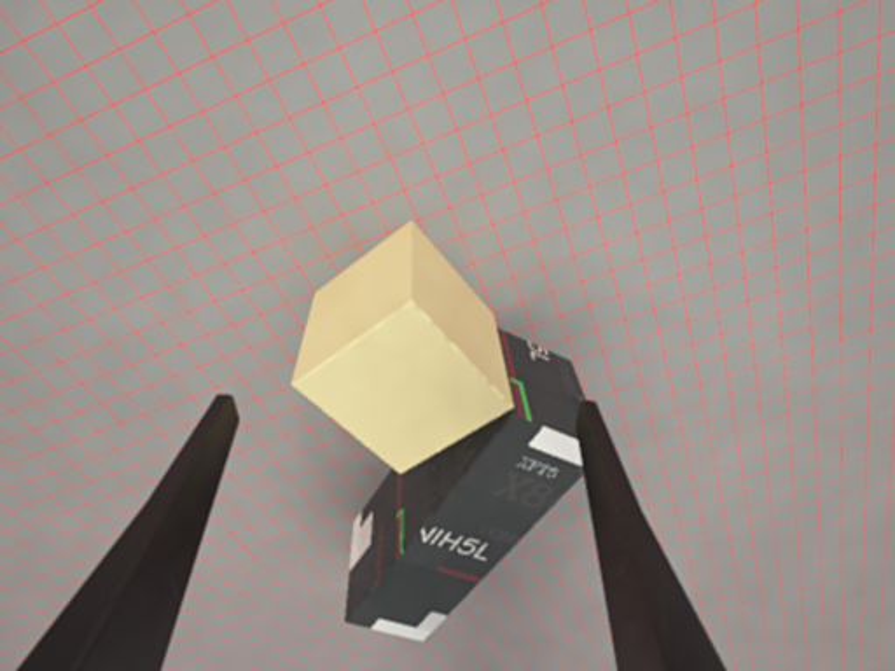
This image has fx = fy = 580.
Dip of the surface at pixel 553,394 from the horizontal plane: 90 degrees
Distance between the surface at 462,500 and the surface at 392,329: 8.3 cm
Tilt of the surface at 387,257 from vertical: 0 degrees
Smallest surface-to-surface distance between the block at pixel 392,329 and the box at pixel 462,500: 0.4 cm
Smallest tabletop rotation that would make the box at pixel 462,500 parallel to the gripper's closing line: 62 degrees
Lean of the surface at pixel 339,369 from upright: 90 degrees
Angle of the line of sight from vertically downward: 34 degrees
